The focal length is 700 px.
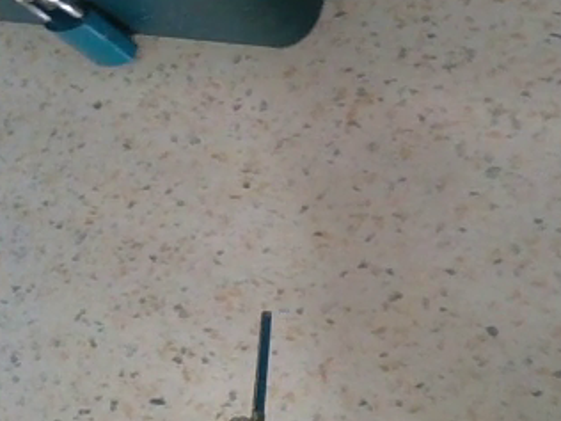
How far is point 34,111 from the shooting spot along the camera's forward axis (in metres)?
0.273

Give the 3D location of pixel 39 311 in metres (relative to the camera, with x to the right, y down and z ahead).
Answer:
(-0.087, 0.037, 0.247)

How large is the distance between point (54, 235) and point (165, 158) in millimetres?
55

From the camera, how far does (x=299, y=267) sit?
0.658 ft

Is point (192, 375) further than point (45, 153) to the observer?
No

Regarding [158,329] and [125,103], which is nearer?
[158,329]

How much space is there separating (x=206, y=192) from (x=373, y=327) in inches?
2.78

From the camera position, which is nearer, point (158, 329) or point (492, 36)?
point (492, 36)

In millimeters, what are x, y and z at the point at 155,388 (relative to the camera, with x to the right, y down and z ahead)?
(-39, 55, 215)

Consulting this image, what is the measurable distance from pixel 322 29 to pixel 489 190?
7.4cm

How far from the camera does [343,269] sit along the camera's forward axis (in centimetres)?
19.4

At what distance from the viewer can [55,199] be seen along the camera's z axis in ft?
0.839

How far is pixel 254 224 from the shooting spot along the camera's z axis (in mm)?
211

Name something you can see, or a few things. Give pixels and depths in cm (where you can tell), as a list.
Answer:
- key [261, 370]
- padlock [87, 34]: 23.0 cm

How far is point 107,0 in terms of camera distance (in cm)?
21.6

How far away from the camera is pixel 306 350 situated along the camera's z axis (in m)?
0.194

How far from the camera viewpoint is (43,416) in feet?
0.772

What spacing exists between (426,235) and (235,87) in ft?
0.269
